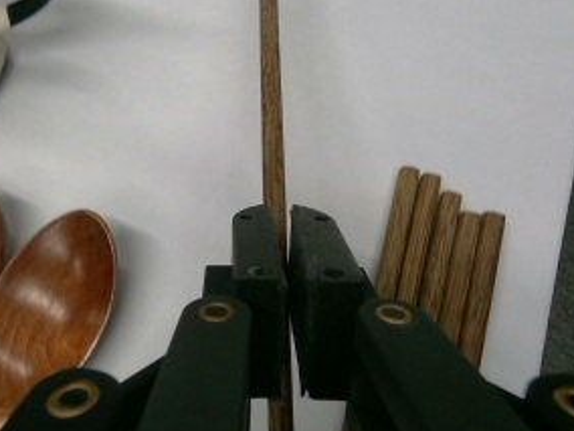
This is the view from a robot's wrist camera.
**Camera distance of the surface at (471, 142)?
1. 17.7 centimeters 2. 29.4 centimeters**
1

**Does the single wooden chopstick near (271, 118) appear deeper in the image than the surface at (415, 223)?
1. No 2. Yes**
1

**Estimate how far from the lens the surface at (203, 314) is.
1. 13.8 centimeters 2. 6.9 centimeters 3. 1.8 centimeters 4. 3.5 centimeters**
2

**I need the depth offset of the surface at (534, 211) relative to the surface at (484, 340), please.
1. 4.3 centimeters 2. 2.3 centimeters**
2

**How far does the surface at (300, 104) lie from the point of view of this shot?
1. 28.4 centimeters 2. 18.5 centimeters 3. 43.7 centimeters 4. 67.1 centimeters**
2

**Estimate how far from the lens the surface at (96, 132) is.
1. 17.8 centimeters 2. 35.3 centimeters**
1

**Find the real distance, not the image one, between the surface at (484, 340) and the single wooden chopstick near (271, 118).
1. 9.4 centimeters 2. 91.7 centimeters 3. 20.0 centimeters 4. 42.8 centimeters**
1

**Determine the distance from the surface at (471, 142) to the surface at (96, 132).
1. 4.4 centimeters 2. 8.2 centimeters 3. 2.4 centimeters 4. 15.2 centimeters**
4

